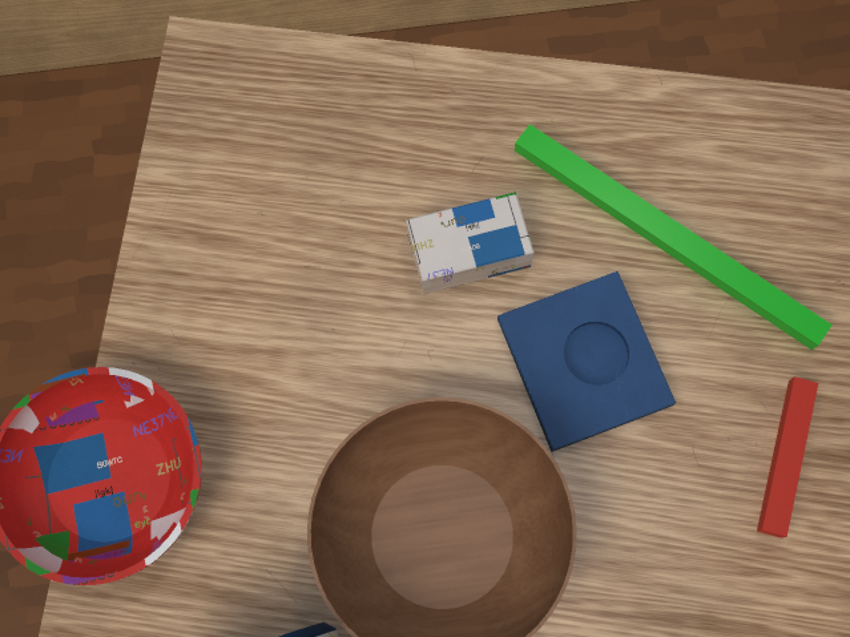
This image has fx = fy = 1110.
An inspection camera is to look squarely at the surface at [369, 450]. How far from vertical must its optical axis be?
About 60 degrees.
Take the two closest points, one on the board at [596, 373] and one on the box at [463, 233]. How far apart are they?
About 1.9 cm.
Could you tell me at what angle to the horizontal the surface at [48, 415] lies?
About 52 degrees.
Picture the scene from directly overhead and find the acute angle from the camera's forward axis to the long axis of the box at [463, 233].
About 80 degrees.
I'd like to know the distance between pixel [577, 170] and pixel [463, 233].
About 7.2 cm.
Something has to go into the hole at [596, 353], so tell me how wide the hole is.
About 3.2 cm.
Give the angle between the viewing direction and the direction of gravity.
About 15 degrees.
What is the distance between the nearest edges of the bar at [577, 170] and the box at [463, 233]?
About 2.7 cm.
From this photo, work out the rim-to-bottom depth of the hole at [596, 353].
About 0.5 cm.
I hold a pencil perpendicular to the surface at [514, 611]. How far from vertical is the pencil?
About 53 degrees.
